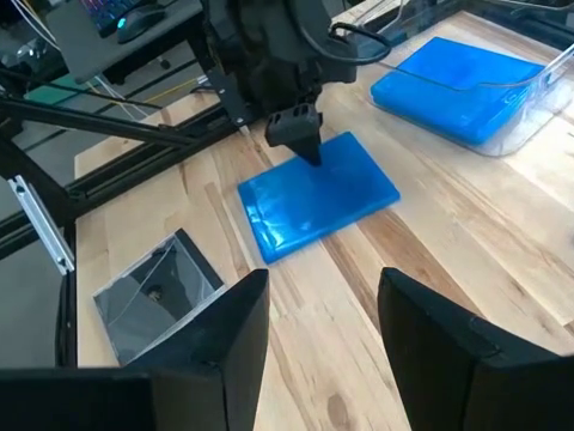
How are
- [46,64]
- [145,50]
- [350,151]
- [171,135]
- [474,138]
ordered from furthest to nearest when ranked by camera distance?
[46,64] > [145,50] > [171,135] > [350,151] > [474,138]

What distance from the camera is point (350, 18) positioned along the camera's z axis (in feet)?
2.396

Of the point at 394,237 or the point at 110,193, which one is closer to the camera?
the point at 394,237

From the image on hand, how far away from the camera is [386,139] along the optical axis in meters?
0.511

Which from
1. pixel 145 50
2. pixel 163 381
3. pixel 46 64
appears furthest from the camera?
pixel 46 64

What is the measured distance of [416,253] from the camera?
0.397 m

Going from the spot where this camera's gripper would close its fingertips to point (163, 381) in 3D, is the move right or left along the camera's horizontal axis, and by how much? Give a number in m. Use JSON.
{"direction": "left", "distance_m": 0.022}

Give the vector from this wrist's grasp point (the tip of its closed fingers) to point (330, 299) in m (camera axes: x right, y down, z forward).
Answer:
(0.034, 0.067, 0.285)

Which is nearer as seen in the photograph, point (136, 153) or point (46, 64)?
point (136, 153)

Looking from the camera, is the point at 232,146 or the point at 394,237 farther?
the point at 232,146

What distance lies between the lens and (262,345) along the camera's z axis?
0.298ft

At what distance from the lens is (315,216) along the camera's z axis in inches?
18.14

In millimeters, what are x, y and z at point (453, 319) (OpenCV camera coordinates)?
(32, 20, 73)

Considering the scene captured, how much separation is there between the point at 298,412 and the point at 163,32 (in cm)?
81.7

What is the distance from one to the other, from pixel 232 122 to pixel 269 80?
20.4cm

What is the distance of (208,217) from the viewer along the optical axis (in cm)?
52.5

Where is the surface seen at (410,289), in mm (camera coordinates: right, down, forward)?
(28, 17, 89)

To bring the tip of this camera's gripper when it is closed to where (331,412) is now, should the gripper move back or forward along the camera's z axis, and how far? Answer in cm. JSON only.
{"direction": "forward", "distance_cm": 22.0}

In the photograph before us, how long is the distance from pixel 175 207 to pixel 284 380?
303mm

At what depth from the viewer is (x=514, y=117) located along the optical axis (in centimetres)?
43.2

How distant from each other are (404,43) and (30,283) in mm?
2036

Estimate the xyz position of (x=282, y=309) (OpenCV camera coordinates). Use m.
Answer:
(-0.005, 0.098, 0.405)

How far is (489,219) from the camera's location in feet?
1.293

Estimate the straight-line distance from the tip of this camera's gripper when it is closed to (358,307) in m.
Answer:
0.287

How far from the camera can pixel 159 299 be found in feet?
1.495

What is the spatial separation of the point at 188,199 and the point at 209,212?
5.3 cm

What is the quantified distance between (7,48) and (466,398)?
4.046 meters
